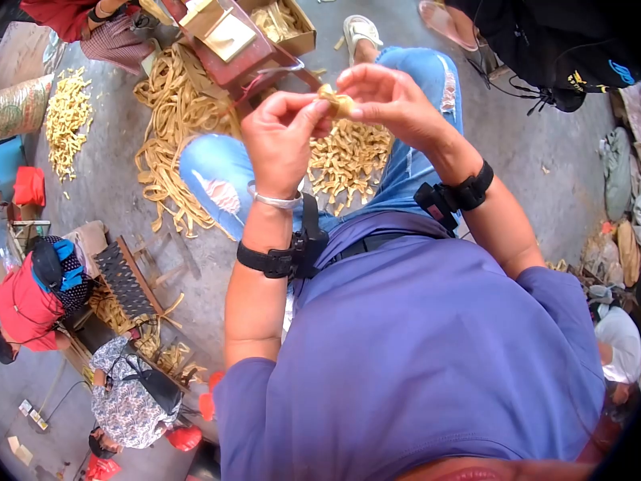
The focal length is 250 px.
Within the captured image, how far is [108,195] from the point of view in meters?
0.92

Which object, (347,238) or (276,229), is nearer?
(276,229)

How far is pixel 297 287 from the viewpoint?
0.41 metres

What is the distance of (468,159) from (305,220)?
27.5cm

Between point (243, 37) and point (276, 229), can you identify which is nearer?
point (276, 229)

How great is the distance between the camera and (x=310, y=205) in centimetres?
46.7

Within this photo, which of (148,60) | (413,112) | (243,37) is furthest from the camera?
(148,60)

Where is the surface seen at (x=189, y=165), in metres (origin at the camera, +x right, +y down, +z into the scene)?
(-0.205, -0.119, 0.337)

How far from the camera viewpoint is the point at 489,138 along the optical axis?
72.4 centimetres

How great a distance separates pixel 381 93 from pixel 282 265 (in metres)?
0.22

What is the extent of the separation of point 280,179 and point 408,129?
0.14 m

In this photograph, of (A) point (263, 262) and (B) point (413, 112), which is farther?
(A) point (263, 262)

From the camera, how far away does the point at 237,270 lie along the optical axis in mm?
270

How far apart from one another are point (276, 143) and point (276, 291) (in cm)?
16.6

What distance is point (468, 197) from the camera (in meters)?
0.25

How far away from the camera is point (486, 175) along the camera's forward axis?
23.1cm

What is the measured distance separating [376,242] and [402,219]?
6.4 cm

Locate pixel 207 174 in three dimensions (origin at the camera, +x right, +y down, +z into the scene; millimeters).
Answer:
(-174, -103, 342)

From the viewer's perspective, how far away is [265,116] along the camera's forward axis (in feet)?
0.67

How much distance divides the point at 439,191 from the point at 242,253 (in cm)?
24.9

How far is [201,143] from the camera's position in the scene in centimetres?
34.4

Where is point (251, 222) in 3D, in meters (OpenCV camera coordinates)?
(-0.072, -0.018, 0.247)

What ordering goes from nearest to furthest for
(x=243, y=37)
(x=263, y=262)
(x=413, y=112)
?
(x=413, y=112)
(x=263, y=262)
(x=243, y=37)
